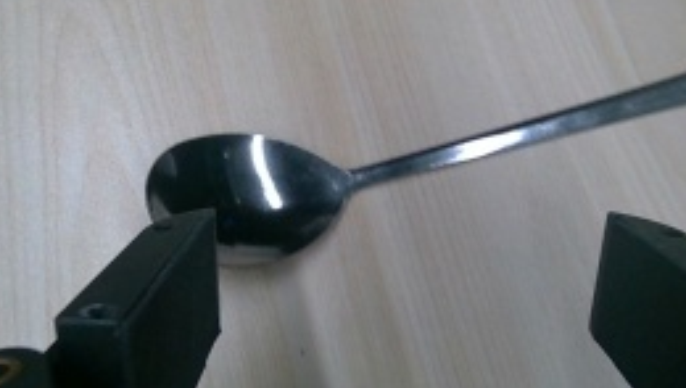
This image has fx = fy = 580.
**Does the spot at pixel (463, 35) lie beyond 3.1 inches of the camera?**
yes

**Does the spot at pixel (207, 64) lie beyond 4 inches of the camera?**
yes

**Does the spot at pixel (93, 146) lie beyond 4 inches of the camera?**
yes

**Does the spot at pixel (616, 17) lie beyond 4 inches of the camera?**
yes

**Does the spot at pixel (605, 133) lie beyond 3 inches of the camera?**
yes

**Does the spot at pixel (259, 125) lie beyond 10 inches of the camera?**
no

